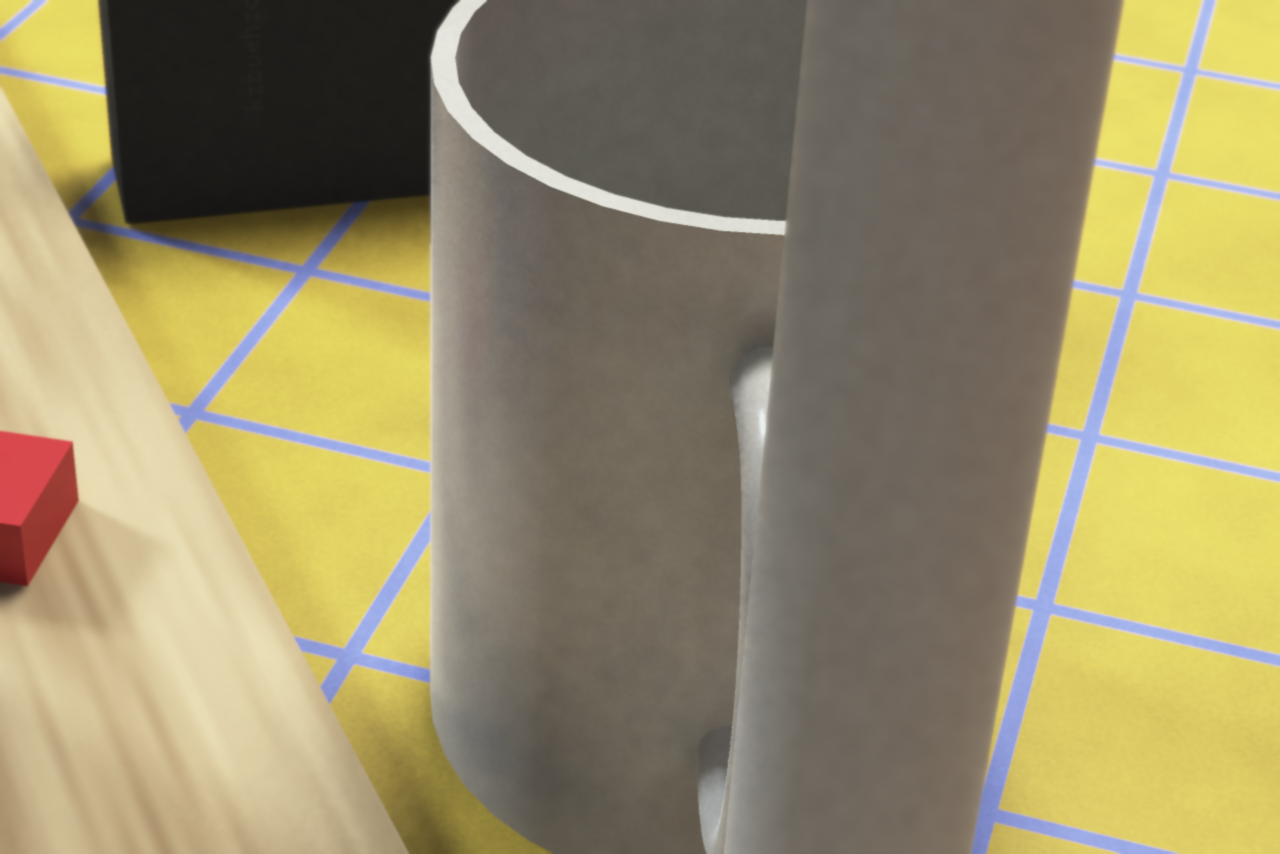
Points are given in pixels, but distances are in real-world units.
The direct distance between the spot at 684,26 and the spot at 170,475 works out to 10.9 cm.
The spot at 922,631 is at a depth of 17.4 cm.
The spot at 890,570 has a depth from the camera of 17.1 cm.
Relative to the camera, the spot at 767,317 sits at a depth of 28.8 cm.
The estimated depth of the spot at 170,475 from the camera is 39.1 cm.
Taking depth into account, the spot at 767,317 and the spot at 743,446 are 1.8 cm apart.
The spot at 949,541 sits 17.0 cm from the camera.
